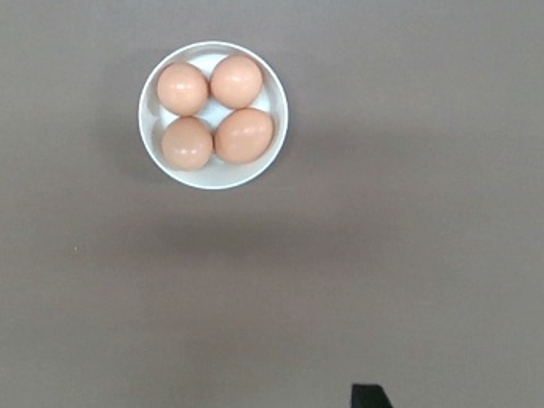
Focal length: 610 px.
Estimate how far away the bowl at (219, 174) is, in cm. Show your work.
Actual size ≈ 12.0 cm
Edges: (142, 91), (283, 138)
Size in the image = √((283 − 142)² + (138 − 91)²) = 149 px
Distance = focal length × actual size ÷ size in the image = 610 × 12.0 ÷ 149 = 49.1 cm
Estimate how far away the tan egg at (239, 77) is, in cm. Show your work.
Actual size ≈ 4.1 cm
Edges: (217, 100), (255, 62)
Size in the image = √((255 − 217)² + (100 − 62)²) = 54 px
Distance = focal length × actual size ÷ size in the image = 610 × 4.1 ÷ 54 = 46.3 cm
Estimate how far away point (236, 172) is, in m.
0.51
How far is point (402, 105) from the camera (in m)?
0.52
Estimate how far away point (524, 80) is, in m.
0.51
